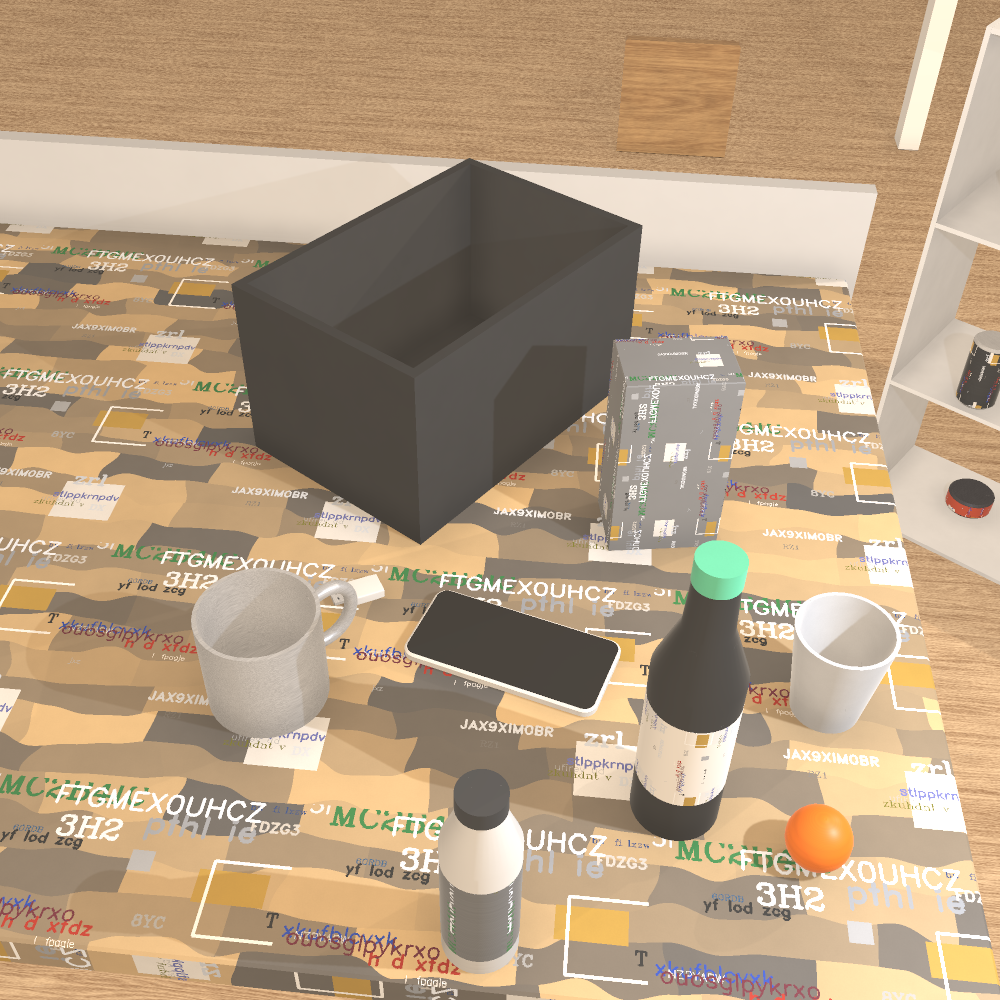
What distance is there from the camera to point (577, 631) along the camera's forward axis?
0.92m

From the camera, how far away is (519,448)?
1.06m

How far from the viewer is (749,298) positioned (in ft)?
4.23

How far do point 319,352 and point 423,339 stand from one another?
0.27 meters

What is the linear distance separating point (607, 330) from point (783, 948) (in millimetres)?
564

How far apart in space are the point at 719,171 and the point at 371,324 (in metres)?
2.48

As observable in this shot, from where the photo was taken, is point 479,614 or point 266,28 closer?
point 479,614

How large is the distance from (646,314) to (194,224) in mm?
522

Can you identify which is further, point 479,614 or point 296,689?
point 479,614

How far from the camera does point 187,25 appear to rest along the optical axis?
4.12m

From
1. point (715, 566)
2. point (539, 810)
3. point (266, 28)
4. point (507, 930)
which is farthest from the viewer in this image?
point (266, 28)

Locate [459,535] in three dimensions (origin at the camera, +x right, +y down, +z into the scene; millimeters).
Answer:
(-34, 30, 1006)

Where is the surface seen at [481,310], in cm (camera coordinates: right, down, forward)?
(-1.9, -19.6, 124.0)

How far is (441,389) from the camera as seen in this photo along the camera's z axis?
91.9 cm

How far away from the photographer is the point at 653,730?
0.74 metres

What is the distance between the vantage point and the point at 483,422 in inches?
39.01

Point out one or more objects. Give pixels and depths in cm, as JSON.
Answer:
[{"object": "bottle", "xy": [480, 875], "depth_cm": 65.0}, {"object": "mug", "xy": [261, 629], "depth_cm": 89.5}]

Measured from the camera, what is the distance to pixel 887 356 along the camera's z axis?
271.1cm
